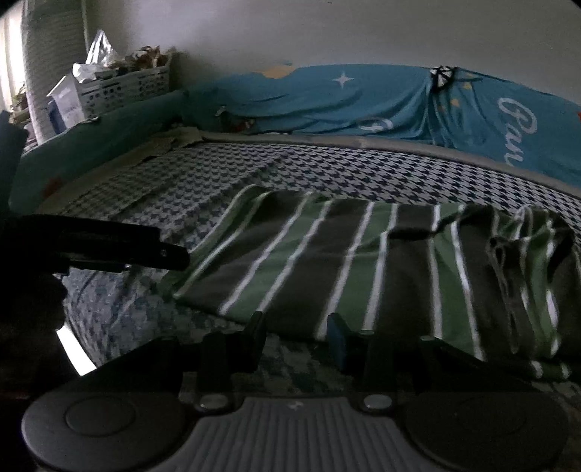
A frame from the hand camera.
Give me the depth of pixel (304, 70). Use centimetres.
55.9 centimetres.
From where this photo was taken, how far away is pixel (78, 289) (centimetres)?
Its depth is about 26.4 centimetres.
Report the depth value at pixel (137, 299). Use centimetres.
23.0 centimetres from the camera.
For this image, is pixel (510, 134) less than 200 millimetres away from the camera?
nope
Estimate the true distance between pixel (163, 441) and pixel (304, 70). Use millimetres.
670 millimetres
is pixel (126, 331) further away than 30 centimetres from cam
nope
